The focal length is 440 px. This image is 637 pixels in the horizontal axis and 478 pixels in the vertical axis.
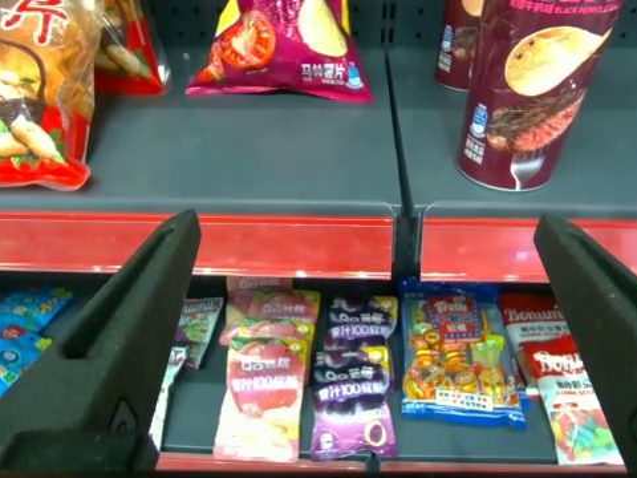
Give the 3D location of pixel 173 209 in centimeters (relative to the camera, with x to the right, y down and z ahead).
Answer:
(-8.1, -1.7, 24.5)

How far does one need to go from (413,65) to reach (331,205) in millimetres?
247

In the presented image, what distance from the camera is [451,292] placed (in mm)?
689

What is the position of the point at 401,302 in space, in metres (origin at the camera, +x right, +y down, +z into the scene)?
(0.133, 0.100, 0.689)

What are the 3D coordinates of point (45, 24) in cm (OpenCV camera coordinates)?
(-17.1, -13.5, 27.9)

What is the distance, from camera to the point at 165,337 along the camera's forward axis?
0.10 metres

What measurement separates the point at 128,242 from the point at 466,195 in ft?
0.67

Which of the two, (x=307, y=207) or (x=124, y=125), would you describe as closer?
(x=307, y=207)

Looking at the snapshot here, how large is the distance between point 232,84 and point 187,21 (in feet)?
0.49

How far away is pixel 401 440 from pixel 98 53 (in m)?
0.53

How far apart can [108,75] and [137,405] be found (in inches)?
13.92

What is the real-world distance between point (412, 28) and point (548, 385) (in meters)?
0.49

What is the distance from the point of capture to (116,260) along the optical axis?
0.820ft

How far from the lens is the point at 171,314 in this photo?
10.3 cm

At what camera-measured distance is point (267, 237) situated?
239 millimetres

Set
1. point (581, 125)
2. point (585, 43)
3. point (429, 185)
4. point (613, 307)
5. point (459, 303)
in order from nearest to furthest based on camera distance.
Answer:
point (613, 307), point (585, 43), point (429, 185), point (581, 125), point (459, 303)

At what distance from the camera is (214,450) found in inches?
21.09

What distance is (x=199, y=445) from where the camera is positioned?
54.1 centimetres

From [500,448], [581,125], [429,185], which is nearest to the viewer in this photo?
[429,185]

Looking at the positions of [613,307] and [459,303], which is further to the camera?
[459,303]

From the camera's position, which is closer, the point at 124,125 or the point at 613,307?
the point at 613,307

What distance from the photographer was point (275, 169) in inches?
10.90

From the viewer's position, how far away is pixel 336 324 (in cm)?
67.0
